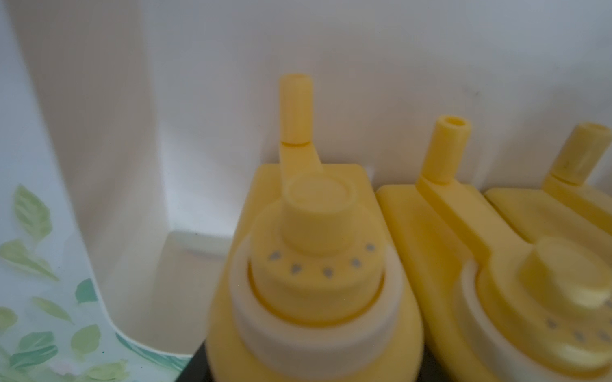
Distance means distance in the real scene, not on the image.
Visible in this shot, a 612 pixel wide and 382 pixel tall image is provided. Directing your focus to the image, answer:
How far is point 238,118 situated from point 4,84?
0.089m

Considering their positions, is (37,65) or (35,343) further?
(35,343)

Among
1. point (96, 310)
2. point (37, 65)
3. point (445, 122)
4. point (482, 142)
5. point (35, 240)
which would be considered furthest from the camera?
point (96, 310)

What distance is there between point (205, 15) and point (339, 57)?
4.8 cm

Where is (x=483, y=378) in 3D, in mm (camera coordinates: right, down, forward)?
(39, 38, 62)

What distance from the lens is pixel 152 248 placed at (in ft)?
0.433

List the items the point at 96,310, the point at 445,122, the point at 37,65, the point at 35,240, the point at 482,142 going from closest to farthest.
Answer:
the point at 37,65 → the point at 445,122 → the point at 482,142 → the point at 35,240 → the point at 96,310

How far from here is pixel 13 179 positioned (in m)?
0.128

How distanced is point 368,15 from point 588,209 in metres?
0.099

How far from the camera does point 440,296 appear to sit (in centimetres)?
7.3

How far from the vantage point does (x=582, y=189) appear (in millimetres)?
97

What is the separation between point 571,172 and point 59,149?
0.542 feet

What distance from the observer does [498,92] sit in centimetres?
10.4

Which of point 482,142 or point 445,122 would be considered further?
point 482,142

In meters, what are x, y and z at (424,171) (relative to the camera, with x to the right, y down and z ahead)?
(0.043, -0.007, 0.097)

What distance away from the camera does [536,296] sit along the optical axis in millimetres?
59

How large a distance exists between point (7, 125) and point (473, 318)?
0.580 ft

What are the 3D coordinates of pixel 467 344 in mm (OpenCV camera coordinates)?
(38, 33, 65)

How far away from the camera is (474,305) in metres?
0.065

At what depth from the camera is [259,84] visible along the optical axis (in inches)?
4.05

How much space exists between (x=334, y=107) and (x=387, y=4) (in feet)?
0.125

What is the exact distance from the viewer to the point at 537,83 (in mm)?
102

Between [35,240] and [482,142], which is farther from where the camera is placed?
[35,240]
